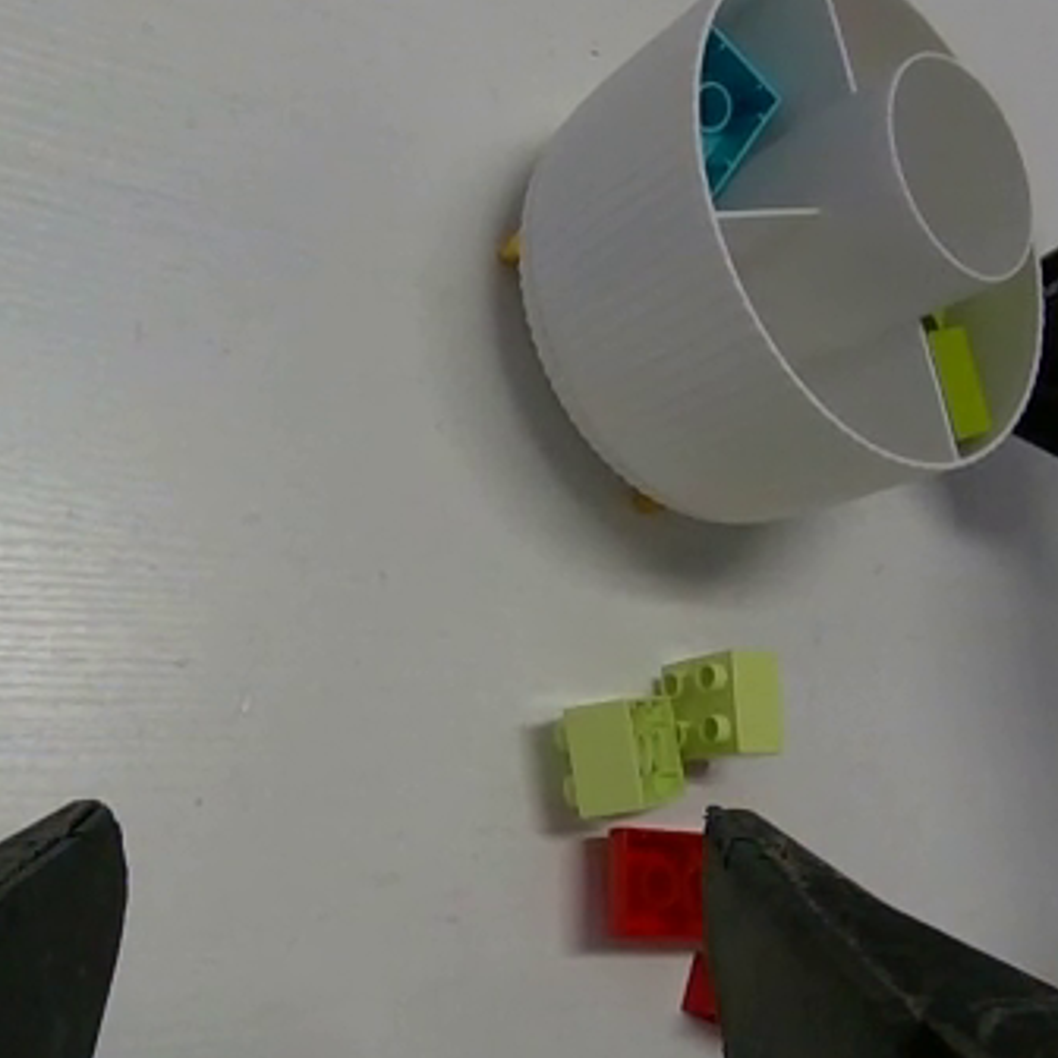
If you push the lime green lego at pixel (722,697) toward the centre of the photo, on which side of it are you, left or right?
Right.
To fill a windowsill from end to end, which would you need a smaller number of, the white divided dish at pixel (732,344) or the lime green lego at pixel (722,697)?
The white divided dish.
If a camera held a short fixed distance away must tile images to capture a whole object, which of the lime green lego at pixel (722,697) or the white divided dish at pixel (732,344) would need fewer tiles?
The lime green lego.
